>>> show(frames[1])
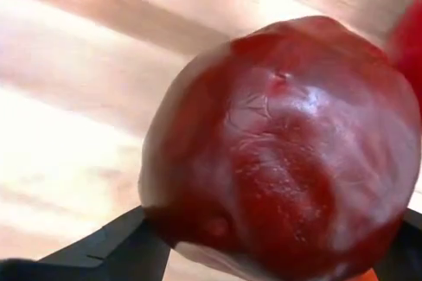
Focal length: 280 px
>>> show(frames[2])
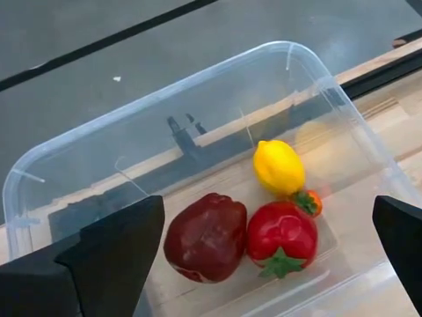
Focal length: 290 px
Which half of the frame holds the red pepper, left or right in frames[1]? right
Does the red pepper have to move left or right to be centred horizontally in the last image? left
